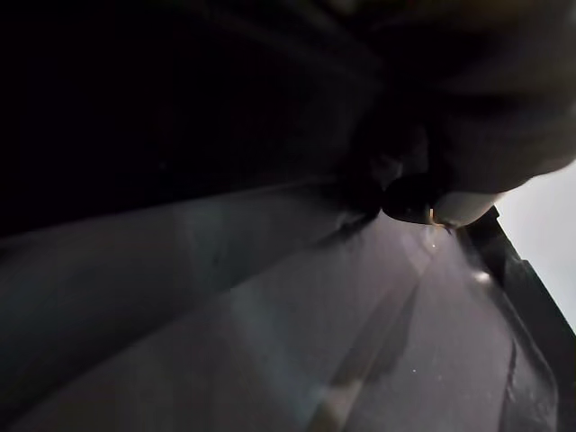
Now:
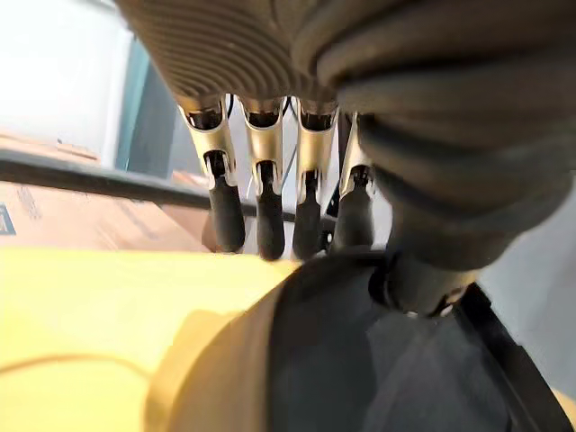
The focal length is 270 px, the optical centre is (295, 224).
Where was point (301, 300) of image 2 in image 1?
moved
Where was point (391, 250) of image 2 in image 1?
on the gripper
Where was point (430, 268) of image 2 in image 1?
on the gripper
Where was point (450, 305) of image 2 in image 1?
on the gripper
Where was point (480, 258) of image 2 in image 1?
on the gripper
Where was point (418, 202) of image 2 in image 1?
on the gripper
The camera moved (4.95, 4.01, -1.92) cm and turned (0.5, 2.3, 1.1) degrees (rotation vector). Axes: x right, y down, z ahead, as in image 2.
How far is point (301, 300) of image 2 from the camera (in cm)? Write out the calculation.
In image 1: it moved, so can't triangulate
Estimated depth ≈ 11.2 cm
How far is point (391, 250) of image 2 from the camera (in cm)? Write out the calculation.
In image 1: it moves with the camera, so can't triangulate
Estimated depth ≈ 8.8 cm
